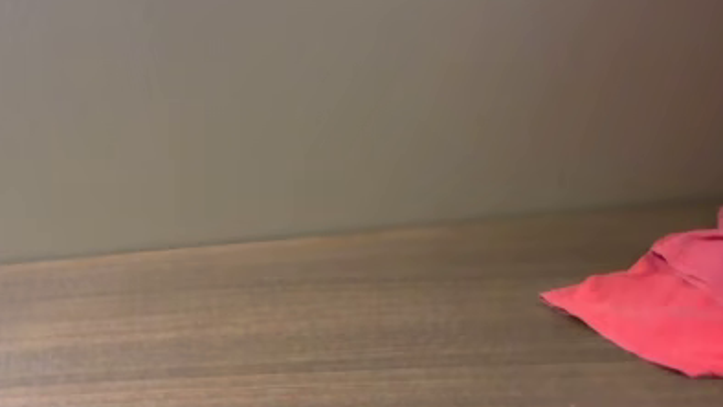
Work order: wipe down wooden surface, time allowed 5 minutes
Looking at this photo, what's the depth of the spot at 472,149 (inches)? 23.8
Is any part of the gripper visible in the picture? No, none of it
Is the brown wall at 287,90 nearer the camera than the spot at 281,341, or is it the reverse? spot at 281,341
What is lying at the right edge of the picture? It is a piece of crumpled pinkish-red fabric.
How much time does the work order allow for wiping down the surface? 5 minutes
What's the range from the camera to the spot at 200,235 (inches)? 24.4
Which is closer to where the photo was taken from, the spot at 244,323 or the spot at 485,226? spot at 244,323
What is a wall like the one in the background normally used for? It is used to enclose or divide a room.
